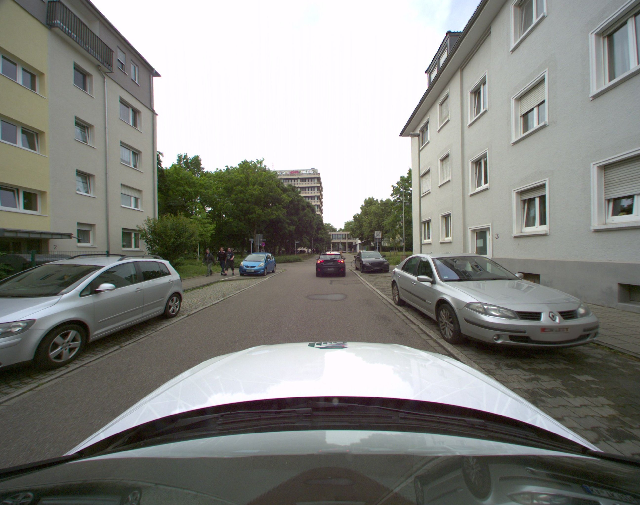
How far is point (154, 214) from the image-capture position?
707 inches

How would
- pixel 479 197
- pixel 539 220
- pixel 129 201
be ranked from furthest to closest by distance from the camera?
pixel 129 201, pixel 479 197, pixel 539 220

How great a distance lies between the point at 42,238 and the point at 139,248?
20.1ft

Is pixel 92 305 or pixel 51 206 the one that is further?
pixel 51 206

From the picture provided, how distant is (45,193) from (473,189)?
19714mm

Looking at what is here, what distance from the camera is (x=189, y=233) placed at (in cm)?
1534

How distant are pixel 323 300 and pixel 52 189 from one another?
46.8 feet

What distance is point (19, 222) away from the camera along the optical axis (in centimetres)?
1015

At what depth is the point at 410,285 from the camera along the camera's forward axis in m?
5.44

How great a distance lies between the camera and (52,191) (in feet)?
37.2

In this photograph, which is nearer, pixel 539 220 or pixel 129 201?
pixel 539 220

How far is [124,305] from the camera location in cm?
463

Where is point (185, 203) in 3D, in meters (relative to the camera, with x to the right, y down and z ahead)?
(-17.37, -5.86, 29.93)

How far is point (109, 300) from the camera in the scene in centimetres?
432

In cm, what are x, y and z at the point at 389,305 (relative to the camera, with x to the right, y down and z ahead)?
(179, 149, 663)

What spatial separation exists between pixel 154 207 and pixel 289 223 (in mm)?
21581

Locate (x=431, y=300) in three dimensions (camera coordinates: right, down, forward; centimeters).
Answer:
(197, 90, 441)

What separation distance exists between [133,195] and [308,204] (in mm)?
28192

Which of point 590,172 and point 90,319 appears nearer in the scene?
point 90,319

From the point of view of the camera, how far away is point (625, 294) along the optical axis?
5256 millimetres

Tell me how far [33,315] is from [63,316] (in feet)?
1.00

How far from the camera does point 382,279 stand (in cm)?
1227

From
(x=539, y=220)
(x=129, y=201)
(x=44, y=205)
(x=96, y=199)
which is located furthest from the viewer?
(x=129, y=201)
